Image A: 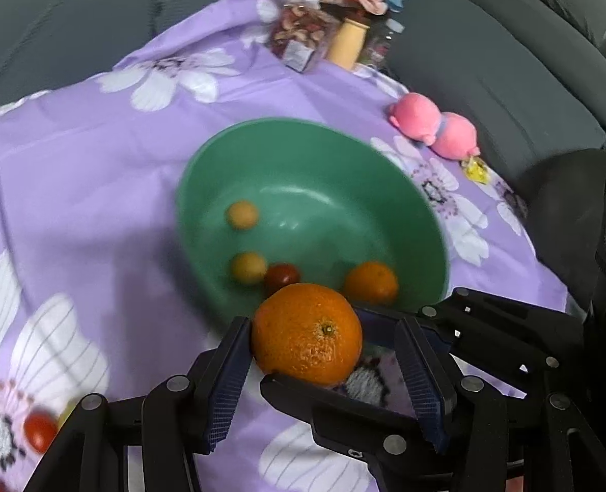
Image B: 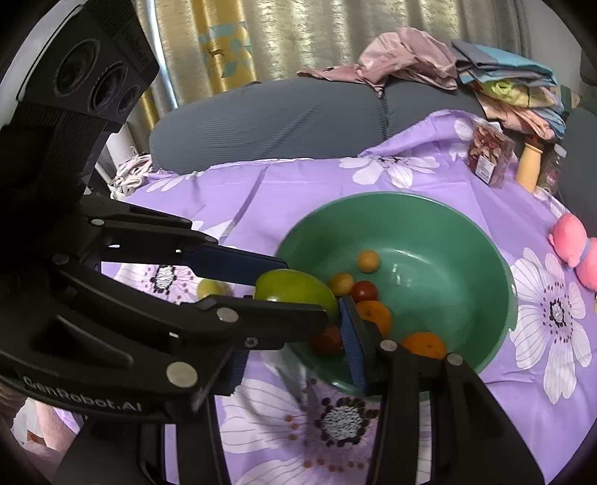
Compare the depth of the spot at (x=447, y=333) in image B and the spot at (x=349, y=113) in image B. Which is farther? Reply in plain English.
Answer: The spot at (x=349, y=113) in image B lies farther out.
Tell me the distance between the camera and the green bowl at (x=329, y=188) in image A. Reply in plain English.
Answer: That's 0.310 m.
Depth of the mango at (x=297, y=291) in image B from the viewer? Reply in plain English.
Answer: Estimated at 0.104 m.
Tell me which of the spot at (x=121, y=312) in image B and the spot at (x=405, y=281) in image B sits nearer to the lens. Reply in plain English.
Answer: The spot at (x=121, y=312) in image B, by the look of it.
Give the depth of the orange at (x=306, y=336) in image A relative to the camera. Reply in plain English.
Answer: 0.104 m.
